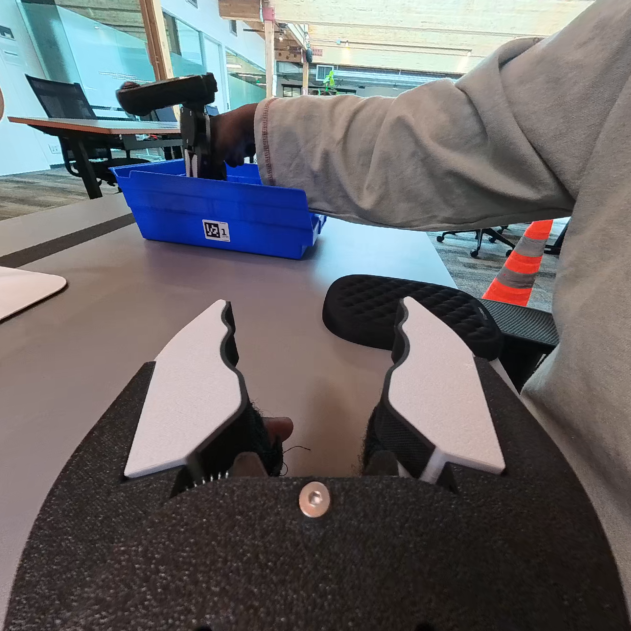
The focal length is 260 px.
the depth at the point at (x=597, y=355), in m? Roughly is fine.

about 0.18 metres

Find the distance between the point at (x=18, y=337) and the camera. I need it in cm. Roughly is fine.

about 23 centimetres

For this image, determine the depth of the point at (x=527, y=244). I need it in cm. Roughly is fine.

about 94 centimetres

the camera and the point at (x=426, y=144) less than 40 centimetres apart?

yes

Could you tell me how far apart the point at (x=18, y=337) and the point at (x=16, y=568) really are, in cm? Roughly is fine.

about 20 centimetres

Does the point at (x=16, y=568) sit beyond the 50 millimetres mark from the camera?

yes

